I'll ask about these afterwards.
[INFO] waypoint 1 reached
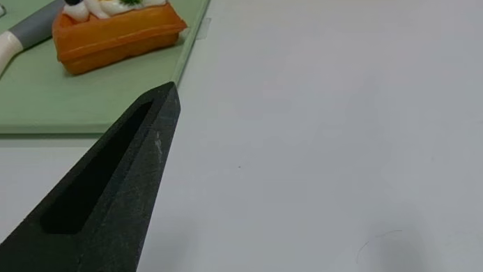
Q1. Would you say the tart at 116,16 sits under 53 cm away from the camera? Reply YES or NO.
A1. YES

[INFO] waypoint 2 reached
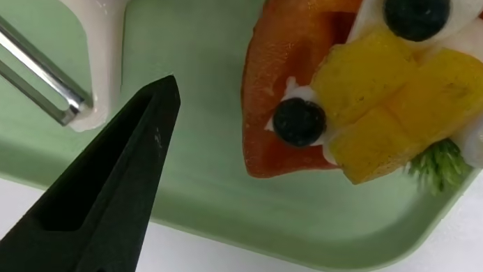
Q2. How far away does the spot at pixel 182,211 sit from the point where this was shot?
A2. Estimated at 19.3 cm.

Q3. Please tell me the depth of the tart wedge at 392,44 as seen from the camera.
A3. It's about 9.0 cm away.

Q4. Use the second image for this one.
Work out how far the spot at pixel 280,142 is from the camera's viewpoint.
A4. 12.5 cm, roughly.

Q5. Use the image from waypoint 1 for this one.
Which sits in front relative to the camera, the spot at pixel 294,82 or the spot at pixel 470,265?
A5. Should be the spot at pixel 470,265.

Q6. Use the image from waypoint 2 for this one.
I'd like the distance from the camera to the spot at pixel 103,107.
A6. Its depth is about 16.5 cm.

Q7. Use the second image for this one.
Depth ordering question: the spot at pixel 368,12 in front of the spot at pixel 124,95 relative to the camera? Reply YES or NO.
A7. YES

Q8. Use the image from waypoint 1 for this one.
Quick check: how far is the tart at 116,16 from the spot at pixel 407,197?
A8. roughly 21.6 cm

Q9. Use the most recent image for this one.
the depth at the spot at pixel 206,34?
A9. 14.9 cm, roughly.

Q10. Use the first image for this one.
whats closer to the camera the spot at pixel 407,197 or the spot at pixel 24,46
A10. The spot at pixel 407,197, I think.

